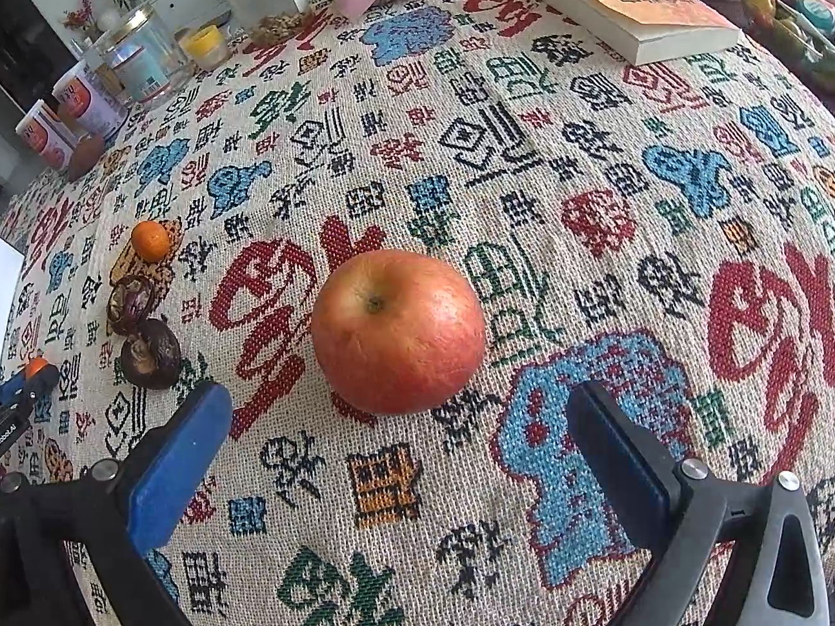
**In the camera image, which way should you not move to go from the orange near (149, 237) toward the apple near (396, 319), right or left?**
Left

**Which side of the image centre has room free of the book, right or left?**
Left

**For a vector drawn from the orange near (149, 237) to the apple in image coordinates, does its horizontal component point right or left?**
Right

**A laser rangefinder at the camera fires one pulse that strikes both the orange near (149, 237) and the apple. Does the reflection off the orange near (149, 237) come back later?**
Yes

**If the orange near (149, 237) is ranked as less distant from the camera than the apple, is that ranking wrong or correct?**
Wrong

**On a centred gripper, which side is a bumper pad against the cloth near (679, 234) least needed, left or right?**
Left

